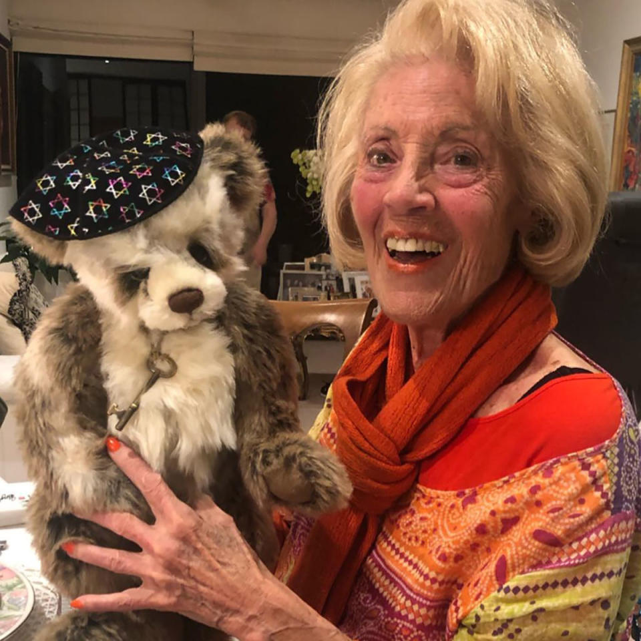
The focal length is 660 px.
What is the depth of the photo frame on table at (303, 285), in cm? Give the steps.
Edge pixels: (278, 291), (324, 291)
Real size ≈ 27.5 cm
Size in pixels = 324 - 278 = 46 px
Distance from the camera = focal length × real size / size in pixels = 660 × 27.5 / 46 = 394.6 cm
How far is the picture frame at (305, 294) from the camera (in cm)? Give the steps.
Edge pixels: (288, 294), (325, 294)
Real size ≈ 21.6 cm
Size in pixels = 325 - 288 = 37 px
Distance from the camera = focal length × real size / size in pixels = 660 × 21.6 / 37 = 385.3 cm
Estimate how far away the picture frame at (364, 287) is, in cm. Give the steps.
Edge pixels: (361, 273), (364, 298)
Real size ≈ 13.9 cm
Size in pixels = √((364 - 361)² + (298 - 273)²) = 25 px
Distance from the camera = focal length × real size / size in pixels = 660 × 13.9 / 25 = 367.0 cm
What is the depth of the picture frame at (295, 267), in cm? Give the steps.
Edge pixels: (282, 266), (305, 266)
Real size ≈ 14.2 cm
Size in pixels = 305 - 282 = 23 px
Distance from the camera = focal length × real size / size in pixels = 660 × 14.2 / 23 = 407.5 cm
